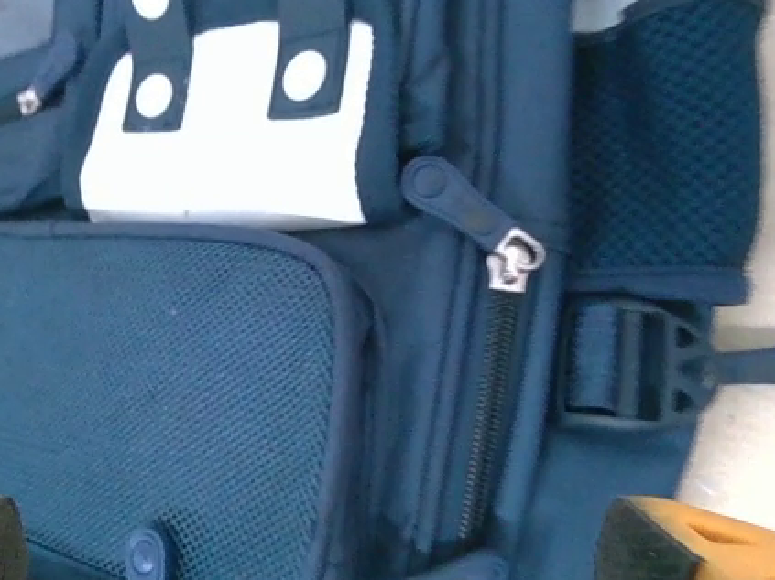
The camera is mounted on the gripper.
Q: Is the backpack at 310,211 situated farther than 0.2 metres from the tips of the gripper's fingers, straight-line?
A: No.
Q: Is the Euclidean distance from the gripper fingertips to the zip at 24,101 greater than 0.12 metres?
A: Yes.
